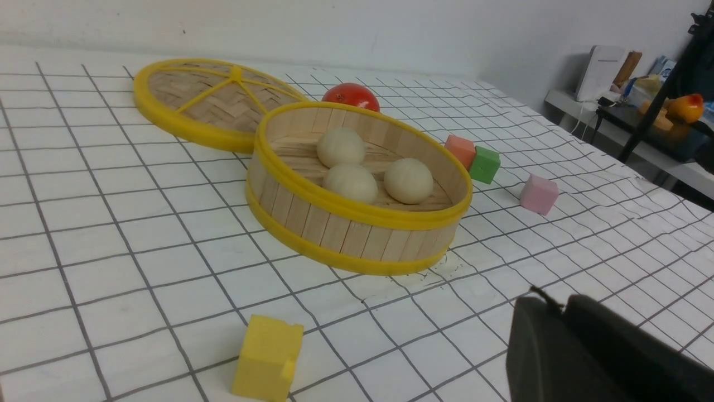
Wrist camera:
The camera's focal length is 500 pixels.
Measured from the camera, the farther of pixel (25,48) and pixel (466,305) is pixel (25,48).
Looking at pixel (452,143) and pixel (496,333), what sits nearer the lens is pixel (496,333).
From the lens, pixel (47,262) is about 34.1 cm away.
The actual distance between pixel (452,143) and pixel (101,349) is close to 50.0 cm.
